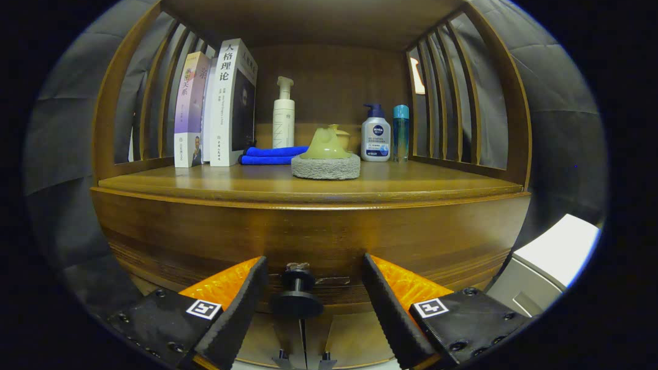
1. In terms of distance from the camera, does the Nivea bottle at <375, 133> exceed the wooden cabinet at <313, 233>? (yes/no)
yes
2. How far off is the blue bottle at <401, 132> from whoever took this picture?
40.5 cm
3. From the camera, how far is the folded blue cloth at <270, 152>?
31.8 cm
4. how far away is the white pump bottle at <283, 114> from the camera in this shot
35.7 cm
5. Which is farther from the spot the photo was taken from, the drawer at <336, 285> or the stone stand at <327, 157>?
the stone stand
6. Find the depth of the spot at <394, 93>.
46.5 cm
